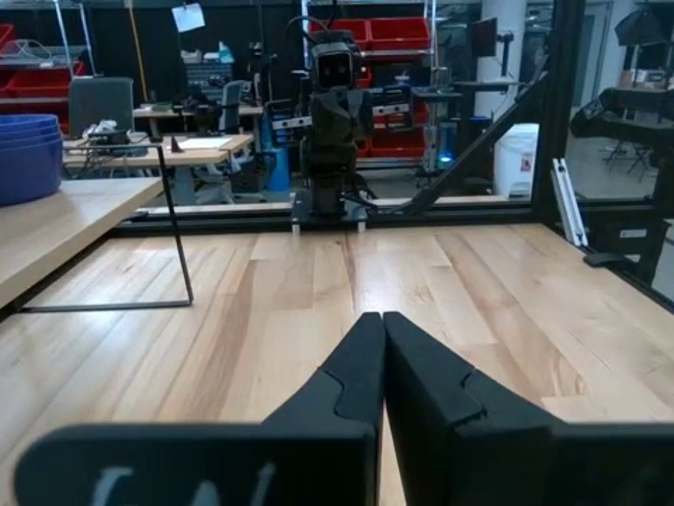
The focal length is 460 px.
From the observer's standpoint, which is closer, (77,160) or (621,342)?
(621,342)

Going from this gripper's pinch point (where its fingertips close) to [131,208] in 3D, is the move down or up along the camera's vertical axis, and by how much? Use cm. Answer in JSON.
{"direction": "up", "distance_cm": 5.9}

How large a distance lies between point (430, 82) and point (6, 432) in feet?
12.423

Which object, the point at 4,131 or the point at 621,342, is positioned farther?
the point at 621,342

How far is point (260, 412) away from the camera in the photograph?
35.7cm

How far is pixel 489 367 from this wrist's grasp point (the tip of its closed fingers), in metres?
0.325

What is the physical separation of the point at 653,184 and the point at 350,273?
640mm

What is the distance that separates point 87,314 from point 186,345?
0.151 meters

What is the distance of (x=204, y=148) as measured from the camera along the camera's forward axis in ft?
6.907

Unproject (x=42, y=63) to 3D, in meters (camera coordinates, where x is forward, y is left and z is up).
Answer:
(3.486, 2.245, 1.442)

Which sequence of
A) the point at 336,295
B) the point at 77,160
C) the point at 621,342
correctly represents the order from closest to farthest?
1. the point at 621,342
2. the point at 336,295
3. the point at 77,160

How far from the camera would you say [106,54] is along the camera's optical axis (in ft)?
11.712

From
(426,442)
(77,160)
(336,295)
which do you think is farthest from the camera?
(77,160)

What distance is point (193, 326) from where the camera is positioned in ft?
1.580

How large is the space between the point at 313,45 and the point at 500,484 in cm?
60.8

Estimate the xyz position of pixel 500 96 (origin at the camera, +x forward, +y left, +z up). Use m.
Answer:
(3.572, -1.292, 1.236)

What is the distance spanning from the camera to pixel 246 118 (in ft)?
11.259

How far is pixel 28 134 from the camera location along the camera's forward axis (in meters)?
0.378

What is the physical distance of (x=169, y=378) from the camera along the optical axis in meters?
0.400

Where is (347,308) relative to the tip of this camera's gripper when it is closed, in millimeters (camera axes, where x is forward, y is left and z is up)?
(401, 0, -42)

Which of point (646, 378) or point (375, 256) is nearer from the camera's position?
point (646, 378)

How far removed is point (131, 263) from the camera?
0.652 metres

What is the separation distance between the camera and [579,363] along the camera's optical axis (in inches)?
15.79

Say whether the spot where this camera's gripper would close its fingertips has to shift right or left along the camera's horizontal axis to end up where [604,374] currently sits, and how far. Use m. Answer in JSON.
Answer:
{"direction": "right", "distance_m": 0.219}

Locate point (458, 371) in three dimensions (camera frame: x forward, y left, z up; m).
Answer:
(0.073, -0.020, -0.019)

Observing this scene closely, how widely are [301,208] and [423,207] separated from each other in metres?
0.208

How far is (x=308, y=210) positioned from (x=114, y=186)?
374 mm
